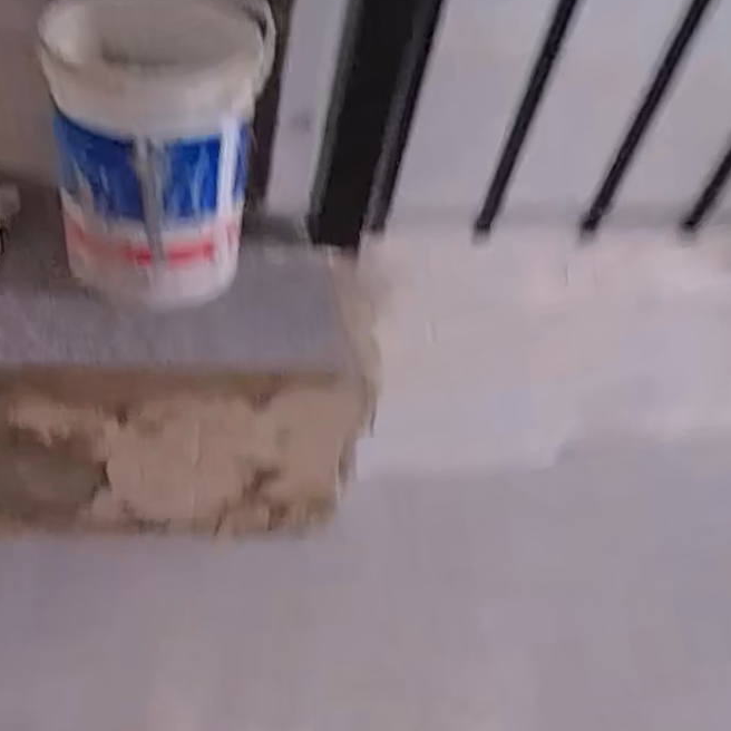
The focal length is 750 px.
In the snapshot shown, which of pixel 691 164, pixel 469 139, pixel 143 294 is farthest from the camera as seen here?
pixel 691 164

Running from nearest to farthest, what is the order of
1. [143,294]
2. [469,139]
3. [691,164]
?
[143,294]
[469,139]
[691,164]

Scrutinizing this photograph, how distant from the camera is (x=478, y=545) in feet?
3.033

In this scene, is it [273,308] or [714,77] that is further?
[714,77]

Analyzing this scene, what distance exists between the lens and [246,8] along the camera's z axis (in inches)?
27.55

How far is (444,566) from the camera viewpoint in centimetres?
92.0

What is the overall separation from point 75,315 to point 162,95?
210mm

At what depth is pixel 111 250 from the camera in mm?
676

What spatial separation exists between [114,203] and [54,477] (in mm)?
294

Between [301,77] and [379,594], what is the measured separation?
0.588 meters

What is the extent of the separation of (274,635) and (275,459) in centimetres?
25.1

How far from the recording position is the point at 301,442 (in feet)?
2.472

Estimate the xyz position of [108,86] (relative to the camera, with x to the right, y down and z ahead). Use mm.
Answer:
(-201, -211, 577)

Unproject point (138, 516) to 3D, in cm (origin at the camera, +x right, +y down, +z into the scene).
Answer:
(-26.0, 17.2, 80.3)

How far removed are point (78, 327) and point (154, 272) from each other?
0.285ft

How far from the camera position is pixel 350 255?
80.2 centimetres

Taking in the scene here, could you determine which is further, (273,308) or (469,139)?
(469,139)

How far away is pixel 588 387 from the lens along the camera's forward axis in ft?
3.334

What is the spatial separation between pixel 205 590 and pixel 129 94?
573 mm

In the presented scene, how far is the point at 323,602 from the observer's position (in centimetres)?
90.0

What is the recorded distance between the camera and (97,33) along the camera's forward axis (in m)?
0.678

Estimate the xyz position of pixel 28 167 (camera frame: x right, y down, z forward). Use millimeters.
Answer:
(-354, -204, 759)
